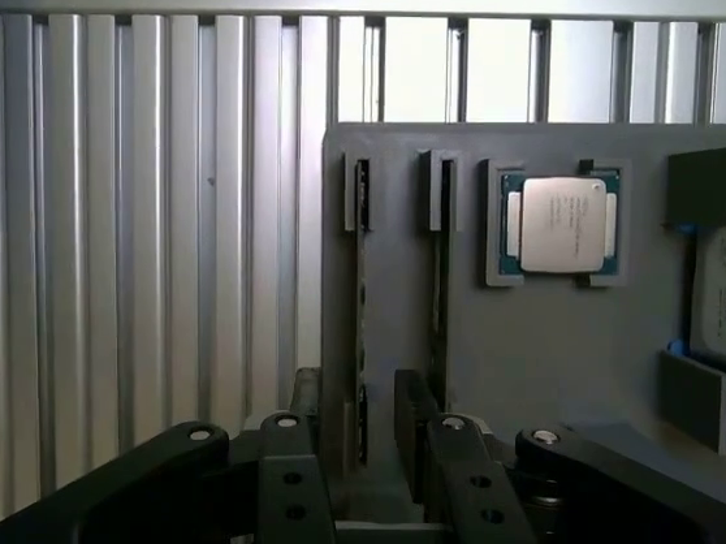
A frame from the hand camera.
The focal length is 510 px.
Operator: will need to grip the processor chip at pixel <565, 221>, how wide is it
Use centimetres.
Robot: 4.0cm
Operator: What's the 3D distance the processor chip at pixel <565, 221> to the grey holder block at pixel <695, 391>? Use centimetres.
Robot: 9.2cm
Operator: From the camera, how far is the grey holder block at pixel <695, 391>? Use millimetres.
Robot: 220mm
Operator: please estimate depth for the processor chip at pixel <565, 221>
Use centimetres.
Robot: 22.7cm
